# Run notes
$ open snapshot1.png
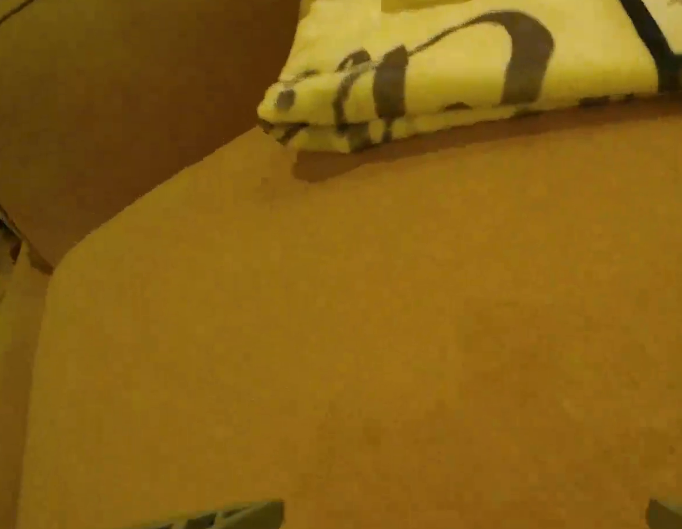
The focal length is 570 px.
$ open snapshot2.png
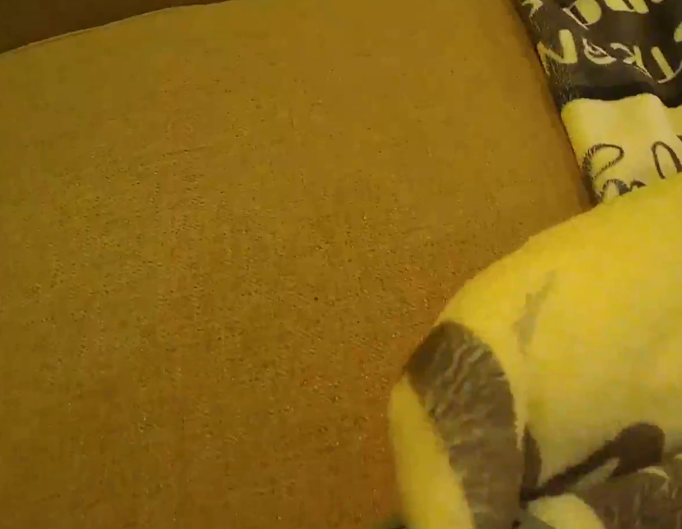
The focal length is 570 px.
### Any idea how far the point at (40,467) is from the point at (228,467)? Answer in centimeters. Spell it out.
Nine centimetres.

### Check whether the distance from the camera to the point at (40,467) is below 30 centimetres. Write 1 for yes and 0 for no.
1

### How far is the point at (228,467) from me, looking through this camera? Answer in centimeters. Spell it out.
Twenty-three centimetres.

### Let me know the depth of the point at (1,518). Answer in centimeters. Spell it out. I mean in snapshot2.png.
Twenty-three centimetres.

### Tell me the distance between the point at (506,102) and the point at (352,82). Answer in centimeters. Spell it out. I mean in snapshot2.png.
Ten centimetres.

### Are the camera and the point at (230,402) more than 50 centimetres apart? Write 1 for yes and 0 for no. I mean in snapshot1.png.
0

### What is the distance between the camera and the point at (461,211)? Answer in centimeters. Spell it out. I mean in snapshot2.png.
Thirty-one centimetres.

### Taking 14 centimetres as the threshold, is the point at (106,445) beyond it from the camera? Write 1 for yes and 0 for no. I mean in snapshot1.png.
1

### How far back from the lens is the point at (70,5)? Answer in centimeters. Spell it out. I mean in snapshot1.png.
Fifty-seven centimetres.

